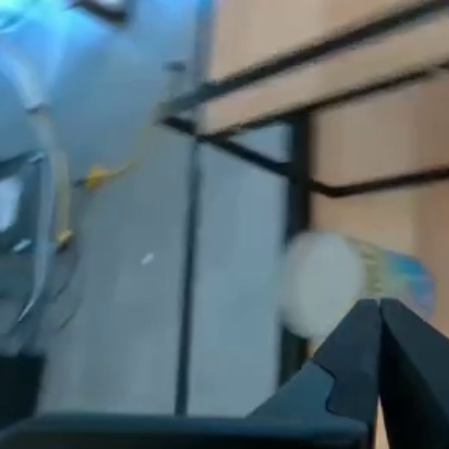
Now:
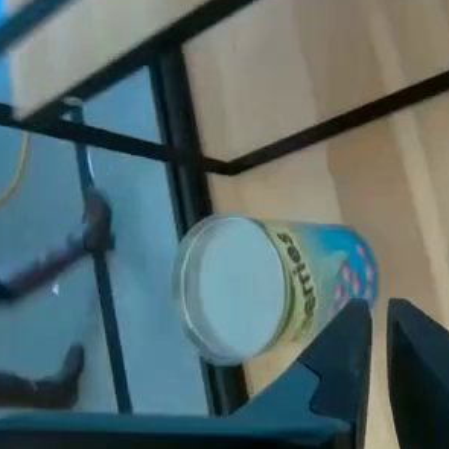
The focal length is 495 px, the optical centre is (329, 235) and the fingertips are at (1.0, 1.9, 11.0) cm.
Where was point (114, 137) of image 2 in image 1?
[251, 153]
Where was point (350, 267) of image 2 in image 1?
[412, 288]
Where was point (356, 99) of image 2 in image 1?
[445, 159]
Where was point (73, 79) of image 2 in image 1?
[250, 122]
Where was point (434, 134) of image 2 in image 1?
out of view
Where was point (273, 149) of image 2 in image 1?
[370, 185]
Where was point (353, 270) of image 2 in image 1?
[414, 291]
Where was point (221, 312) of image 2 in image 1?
[311, 305]
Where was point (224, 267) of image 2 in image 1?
[319, 270]
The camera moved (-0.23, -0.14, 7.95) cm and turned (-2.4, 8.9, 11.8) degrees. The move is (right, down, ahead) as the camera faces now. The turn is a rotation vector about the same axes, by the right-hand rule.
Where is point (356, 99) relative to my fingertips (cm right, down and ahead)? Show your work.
Same point in image 1: (445, 159)
Lens distortion: small
Without the rotation = (445, 159) rotated by (2.4, -8.9, -11.8) degrees = (348, 126)
Parallax in y = 126 - 99 = 27 px
Pixels from centre = 126 - 235 = -109 px
Depth = (focal length × move down - pixels from centre × move ahead) / parallax = (495 × (-0.14) - (-109) × 7.95) / 27 = (-69.3 - (-866.55)) / 27 = 797.25 / 27 = 29.5 cm
Right of the camera = (x - centre x) × depth / focal length = (356 - 329) × 29.5 / 495 = 1.6 cm
Down from the camera = (y - centre y) × depth / focal length = (99 - 235) × 29.5 / 495 = -8.1 cm
From the fingertips = (right, down, depth) - fingertips = (1.6, -8.1, 29.5) - (1.0, 1.9, 11.0) = (0.6, -10.0, 18.5) cm
Between the fingers? no
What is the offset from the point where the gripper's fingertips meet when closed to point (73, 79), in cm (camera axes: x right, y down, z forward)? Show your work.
Same point in image 1: (250, 122)
Lens distortion: small
Without the rotation = (250, 122) rotated by (2.4, -8.9, -11.8) degrees = (143, 123)
Parallax in x = 143 - 73 = 70 px
Pixels from centre = 143 - 329 = -186 px
Depth = (focal length × move right - pixels from centre × move ahead) / parallax = (495 × (-0.23) - (-186) × 7.95) / 70 = (-113.85 - (-1478.7)) / 70 = 1364.85 / 70 = 19.5 cm
Right of the camera ≈ -10.2 cm
Down from the camera ≈ -6.2 cm
From the fingertips = (right, down, depth) - fingertips = (-10.2, -6.2, 19.5) - (1.0, 1.9, 11.0) = (-11.2, -8.1, 8.5) cm
Between the fingers? no
